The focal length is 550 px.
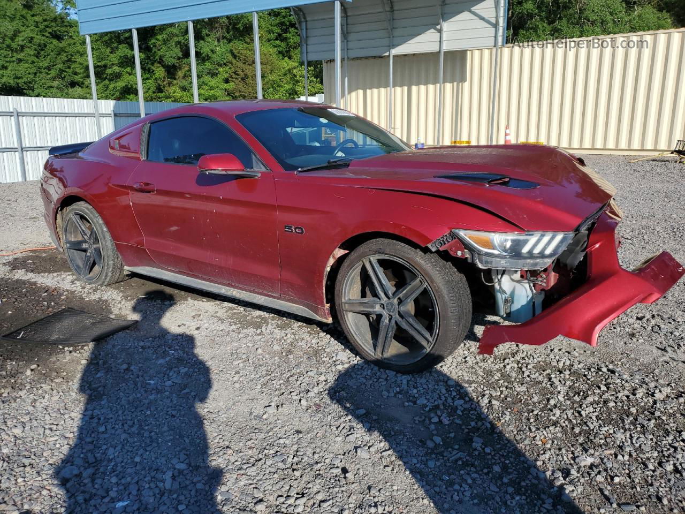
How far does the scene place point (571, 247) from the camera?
3.16 m

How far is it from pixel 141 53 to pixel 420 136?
2489 cm

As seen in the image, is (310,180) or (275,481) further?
(310,180)

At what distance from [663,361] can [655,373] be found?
21 cm

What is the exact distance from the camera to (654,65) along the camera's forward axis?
518 inches

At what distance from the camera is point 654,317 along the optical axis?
4129 mm

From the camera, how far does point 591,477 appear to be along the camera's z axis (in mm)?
2416

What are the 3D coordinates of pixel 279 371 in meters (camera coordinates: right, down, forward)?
(-0.40, 0.73, 3.50)

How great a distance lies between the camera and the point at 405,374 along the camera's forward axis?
11.1 feet

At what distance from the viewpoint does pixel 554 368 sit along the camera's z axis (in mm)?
3422

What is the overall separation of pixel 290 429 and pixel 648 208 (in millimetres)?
7183

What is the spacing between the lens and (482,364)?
138 inches

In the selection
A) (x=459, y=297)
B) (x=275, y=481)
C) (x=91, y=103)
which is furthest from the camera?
(x=91, y=103)

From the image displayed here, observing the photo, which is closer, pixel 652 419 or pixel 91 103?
pixel 652 419

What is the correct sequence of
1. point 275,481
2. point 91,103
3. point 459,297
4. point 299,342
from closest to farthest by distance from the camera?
point 275,481 → point 459,297 → point 299,342 → point 91,103

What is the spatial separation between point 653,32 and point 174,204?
531 inches

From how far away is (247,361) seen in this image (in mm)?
3654

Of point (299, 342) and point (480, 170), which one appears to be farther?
point (299, 342)

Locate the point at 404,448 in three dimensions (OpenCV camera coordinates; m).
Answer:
(0.30, 0.93, 2.69)

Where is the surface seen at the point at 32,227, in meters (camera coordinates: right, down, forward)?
(-4.71, -0.44, 8.37)

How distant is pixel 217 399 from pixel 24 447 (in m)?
0.97

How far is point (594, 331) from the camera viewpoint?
286 centimetres

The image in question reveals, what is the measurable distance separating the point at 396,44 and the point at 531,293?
1391 cm
